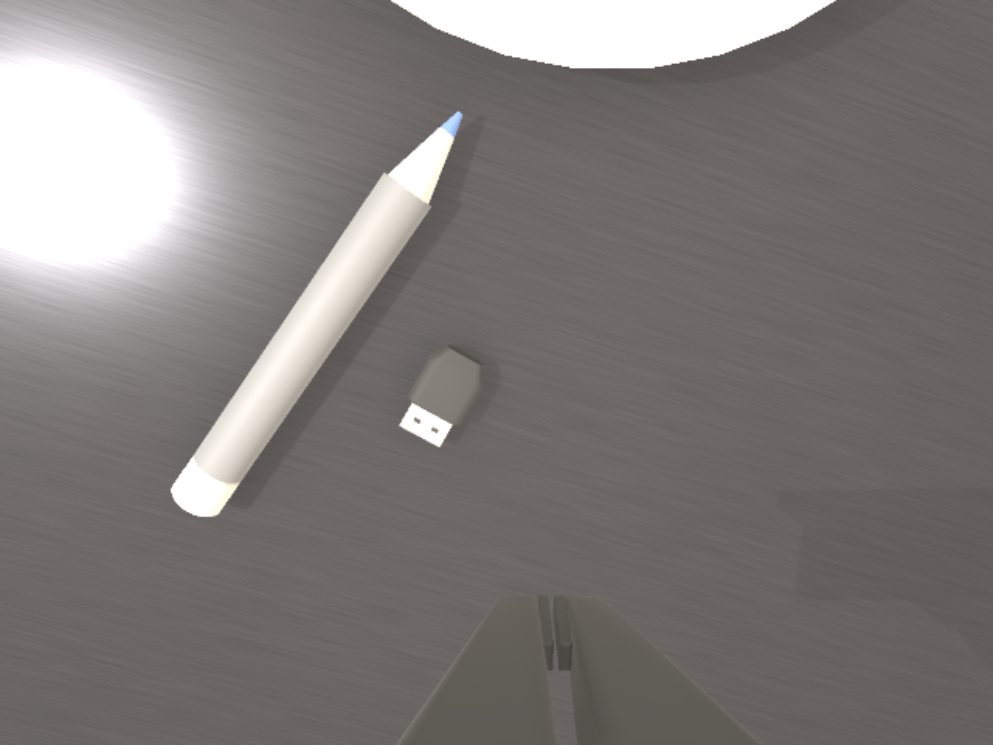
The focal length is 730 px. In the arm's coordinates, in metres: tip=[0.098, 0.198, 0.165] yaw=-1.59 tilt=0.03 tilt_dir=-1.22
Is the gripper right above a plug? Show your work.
Plug: pixel (442, 395)
Going straight down, the gripper lands at: (520, 434)
Offset right in the image ≈ -0.024 m
Offset up in the image ≈ 0.015 m
Image right, in the arm's axes = (cos(yaw), sin(yaw)) = (cos(-1.59), sin(-1.59)) = (-0.019, -1.000)
Image up, in the arm's axes = (-sin(yaw), cos(yaw)) = (1.000, -0.019)
Move = offset right × image right + offset up × image up = -0.024 × (-0.019, -1.000) + 0.015 × (1.000, -0.019) = (0.015, 0.024) m
Target = tip + move = (0.098, 0.198) + (0.015, 0.024) = (0.113, 0.222) m
Distance to move = √(0.015² + 0.024²) = 0.028 m
Lined up (within 0.02 m)? 0.028 ≥ 0.02, so no
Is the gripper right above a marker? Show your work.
Marker: pixel (314, 326)
Going straight down, the gripper lands at: (520, 434)
Offset right in the image ≈ -0.060 m
Offset up in the image ≈ 0.036 m
Image right, in the arm's axes = (cos(yaw), sin(yaw)) = (cos(-1.59), sin(-1.59)) = (-0.019, -1.000)
Image up, in the arm's axes = (-sin(yaw), cos(yaw)) = (1.000, -0.019)
Move = offset right × image right + offset up × image up = -0.060 × (-0.019, -1.000) + 0.036 × (1.000, -0.019) = (0.037, 0.059) m
Target = tip + move = (0.098, 0.198) + (0.037, 0.059) = (0.135, 0.257) m
Distance to move = √(0.037² + 0.059²) = 0.070 m
Lined up (within 0.02 m)? 0.070 ≥ 0.02, so no
